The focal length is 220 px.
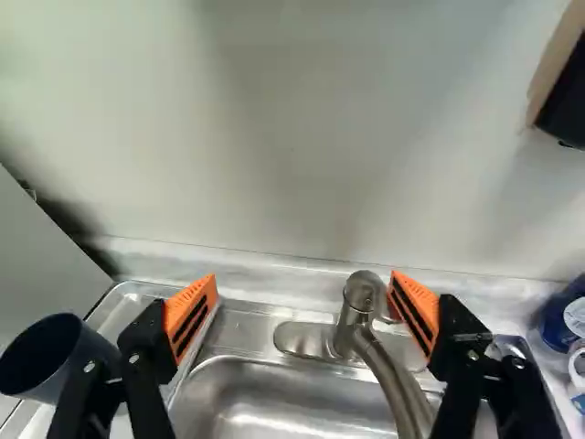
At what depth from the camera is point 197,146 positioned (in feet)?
0.944

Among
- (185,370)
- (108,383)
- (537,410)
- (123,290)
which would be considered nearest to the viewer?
(537,410)

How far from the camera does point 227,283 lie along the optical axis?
1.493 ft

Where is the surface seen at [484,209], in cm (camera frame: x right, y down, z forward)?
(24.3, -2.4, 28.5)

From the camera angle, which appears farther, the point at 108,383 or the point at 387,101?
the point at 387,101

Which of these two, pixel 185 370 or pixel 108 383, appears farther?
pixel 185 370

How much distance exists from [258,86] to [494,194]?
30.8 centimetres

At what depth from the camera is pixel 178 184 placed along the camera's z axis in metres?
0.336

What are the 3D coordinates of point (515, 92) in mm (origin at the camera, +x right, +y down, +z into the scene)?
(201, -127, 198)

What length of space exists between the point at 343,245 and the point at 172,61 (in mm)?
324

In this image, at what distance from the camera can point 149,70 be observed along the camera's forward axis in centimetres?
23.4

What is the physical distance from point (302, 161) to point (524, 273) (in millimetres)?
404

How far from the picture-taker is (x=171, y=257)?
433mm

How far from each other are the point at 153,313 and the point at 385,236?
0.310 m

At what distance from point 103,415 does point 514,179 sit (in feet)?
1.322

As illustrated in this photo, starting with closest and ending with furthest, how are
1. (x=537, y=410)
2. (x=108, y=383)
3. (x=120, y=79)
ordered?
(x=537, y=410) < (x=108, y=383) < (x=120, y=79)

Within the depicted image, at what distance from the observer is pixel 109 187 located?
363mm

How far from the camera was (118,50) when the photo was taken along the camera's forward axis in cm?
22.5

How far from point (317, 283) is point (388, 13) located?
1.214ft

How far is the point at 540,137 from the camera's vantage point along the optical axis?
0.716ft

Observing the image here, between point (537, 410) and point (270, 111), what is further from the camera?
point (270, 111)

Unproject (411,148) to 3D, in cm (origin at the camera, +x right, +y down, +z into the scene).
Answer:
(12.7, -9.1, 24.8)

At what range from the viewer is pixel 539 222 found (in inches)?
11.23
